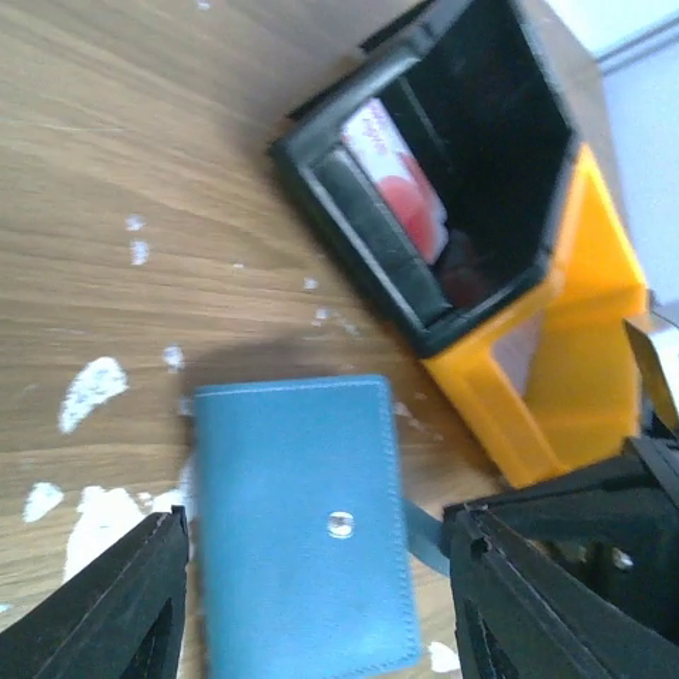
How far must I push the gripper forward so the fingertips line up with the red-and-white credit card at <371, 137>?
Roughly 8.9 inches.
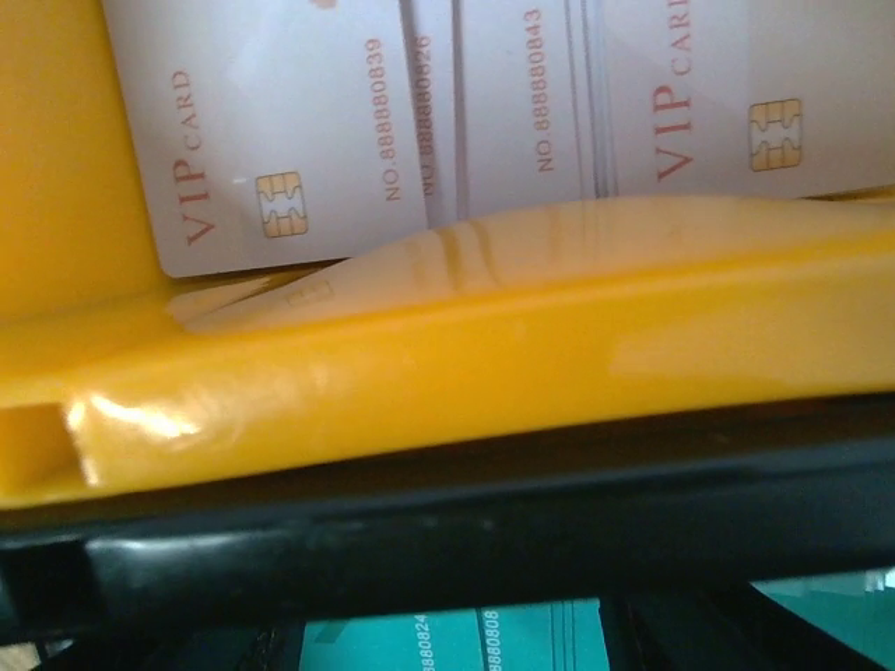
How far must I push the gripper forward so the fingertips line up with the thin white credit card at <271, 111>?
Roughly 1.3 inches.
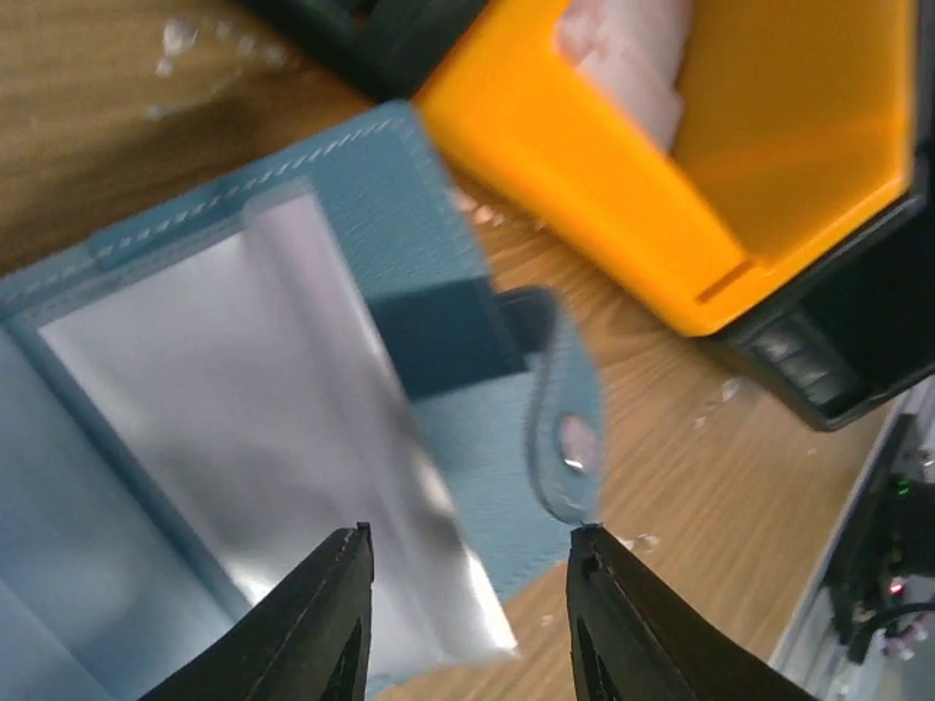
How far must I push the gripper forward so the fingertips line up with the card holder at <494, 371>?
Roughly 1.0 inches.
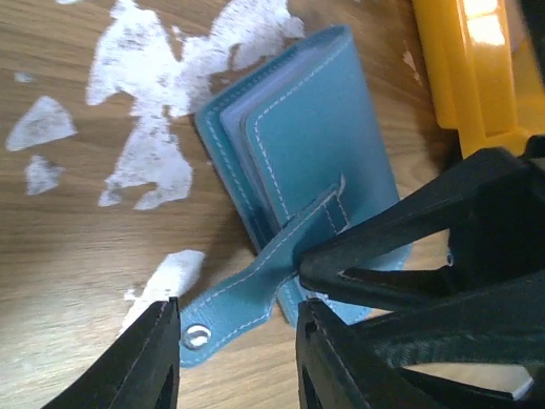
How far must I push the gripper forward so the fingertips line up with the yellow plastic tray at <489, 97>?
Roughly 5.0 inches.
